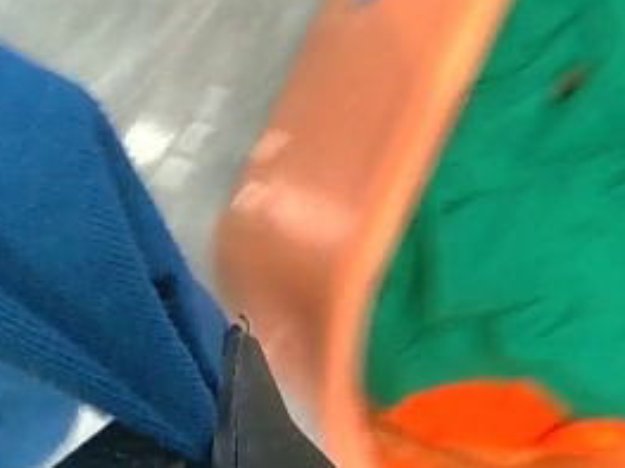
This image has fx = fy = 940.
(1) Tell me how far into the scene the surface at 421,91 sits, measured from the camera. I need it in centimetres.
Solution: Around 27.2 cm.
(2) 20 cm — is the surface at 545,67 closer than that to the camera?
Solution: no
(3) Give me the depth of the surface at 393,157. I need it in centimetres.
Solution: 27.4 cm from the camera.
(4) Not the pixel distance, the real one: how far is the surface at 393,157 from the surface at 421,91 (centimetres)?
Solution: Somewhere around 2.1 cm.
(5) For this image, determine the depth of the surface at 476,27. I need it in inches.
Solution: Close to 10.6 in.
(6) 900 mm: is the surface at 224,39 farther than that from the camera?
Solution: no
